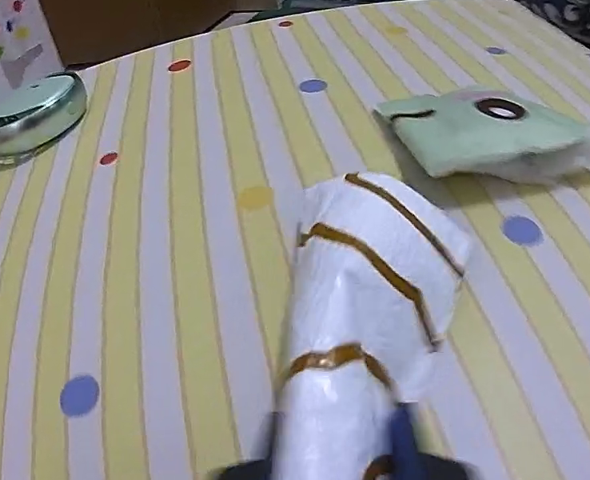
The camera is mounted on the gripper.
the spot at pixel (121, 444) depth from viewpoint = 0.129m
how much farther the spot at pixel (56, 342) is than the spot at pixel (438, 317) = 0.021m
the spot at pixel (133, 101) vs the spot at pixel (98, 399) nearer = the spot at pixel (98, 399)
